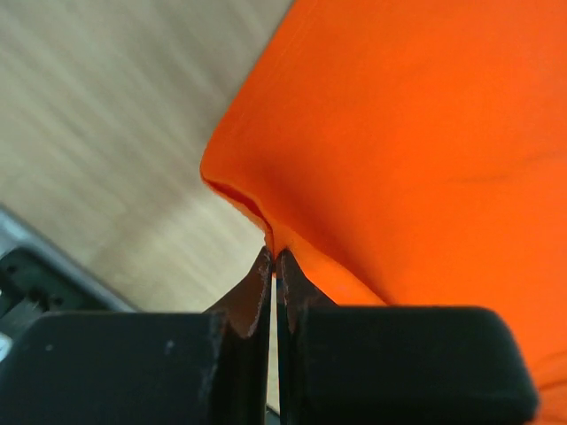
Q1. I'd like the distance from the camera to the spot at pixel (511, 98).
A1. Around 258 mm.

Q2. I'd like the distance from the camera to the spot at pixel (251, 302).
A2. Around 89 mm.

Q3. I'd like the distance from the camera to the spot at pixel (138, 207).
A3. Around 262 mm.

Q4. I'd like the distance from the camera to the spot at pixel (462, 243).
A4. Around 301 mm.

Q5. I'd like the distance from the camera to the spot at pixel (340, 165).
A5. Around 268 mm.

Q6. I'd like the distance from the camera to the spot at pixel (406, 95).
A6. Around 253 mm.

